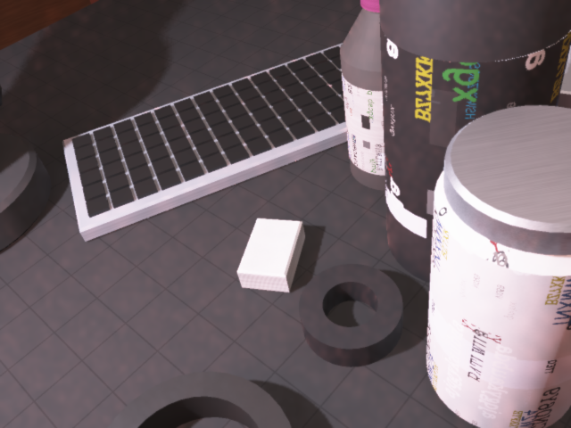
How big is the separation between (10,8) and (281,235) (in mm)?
2464

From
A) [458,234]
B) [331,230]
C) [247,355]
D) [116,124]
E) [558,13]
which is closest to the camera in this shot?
[458,234]

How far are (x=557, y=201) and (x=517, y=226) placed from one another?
17 millimetres

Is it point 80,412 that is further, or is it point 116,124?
point 116,124

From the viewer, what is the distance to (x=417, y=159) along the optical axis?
287 millimetres

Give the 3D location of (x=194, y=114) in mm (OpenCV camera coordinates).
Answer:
(-81, -88, 493)

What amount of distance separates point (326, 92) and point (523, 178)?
312mm

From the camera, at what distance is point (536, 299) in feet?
0.645

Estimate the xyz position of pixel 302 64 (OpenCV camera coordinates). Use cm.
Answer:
(1.6, -14.1, 52.6)

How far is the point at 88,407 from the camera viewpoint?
0.322m

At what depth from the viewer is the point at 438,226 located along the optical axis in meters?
0.216

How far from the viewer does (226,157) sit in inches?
17.62

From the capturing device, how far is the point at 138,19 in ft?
2.289

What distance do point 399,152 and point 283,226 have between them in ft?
0.359

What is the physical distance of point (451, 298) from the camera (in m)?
0.228

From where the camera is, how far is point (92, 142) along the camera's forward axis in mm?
492

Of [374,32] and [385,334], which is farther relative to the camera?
[374,32]

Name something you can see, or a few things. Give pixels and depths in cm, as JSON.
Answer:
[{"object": "block", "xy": [272, 255], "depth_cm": 36.0}]
